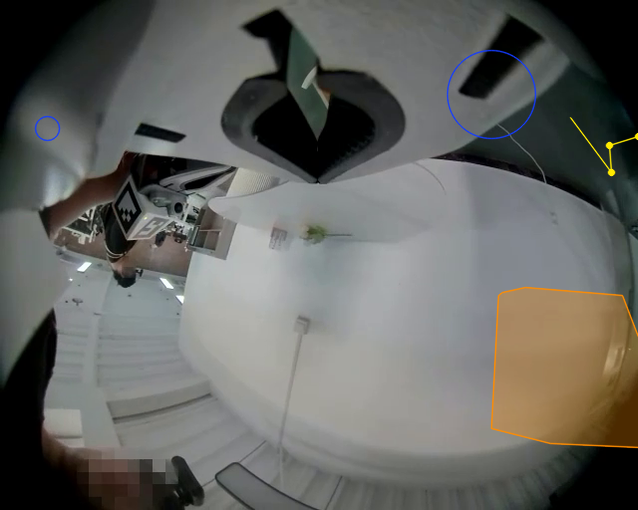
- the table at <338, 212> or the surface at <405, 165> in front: the surface at <405, 165>
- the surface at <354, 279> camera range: 0.833 m
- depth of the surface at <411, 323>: 0.661 m
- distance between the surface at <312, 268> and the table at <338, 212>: 0.456 m
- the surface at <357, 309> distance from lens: 0.787 m
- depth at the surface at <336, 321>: 0.816 m
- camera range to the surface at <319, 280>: 0.915 m
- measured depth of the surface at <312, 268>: 0.951 m
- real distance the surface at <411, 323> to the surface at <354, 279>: 0.384 m
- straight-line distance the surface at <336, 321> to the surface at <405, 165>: 0.793 m
